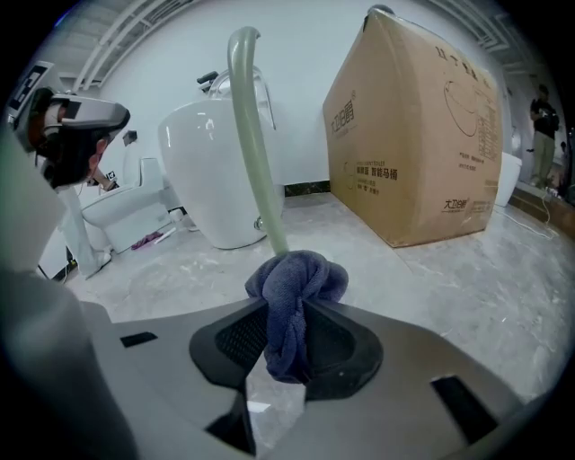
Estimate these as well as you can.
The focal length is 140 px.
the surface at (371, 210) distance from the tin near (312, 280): Not in view
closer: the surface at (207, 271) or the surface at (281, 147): The surface at (207, 271)
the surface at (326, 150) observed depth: 89 cm
